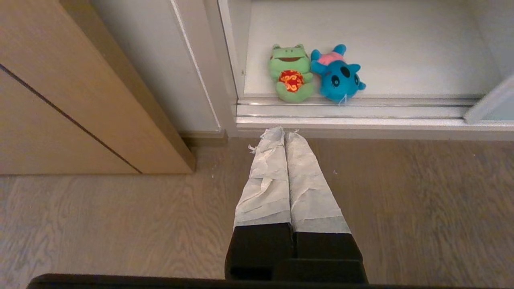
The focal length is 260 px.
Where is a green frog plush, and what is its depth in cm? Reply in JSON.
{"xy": [290, 62], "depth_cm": 74.0}
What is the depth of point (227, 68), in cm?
61.8
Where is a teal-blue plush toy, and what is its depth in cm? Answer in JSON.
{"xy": [341, 84], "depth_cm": 69.5}
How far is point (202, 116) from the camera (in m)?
0.69
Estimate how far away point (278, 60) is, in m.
0.75
